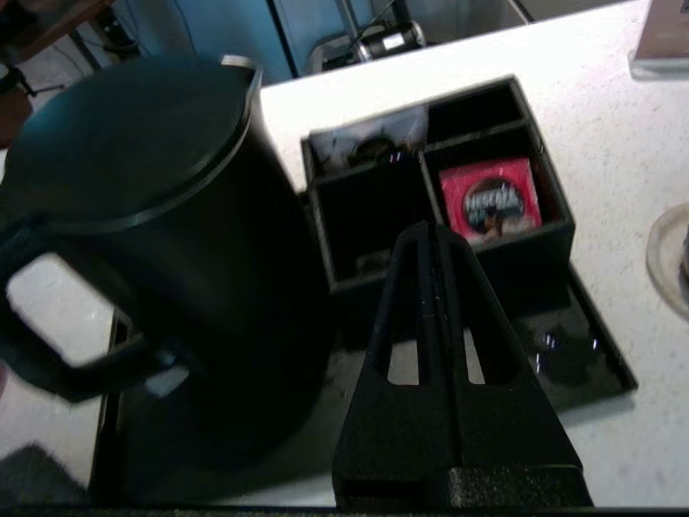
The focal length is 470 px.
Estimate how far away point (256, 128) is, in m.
0.242
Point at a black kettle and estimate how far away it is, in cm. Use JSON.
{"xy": [146, 192], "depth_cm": 20.4}
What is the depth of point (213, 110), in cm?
22.7
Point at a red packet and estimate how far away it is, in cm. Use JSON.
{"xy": [487, 187], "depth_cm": 34.1}
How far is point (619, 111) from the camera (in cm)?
45.5
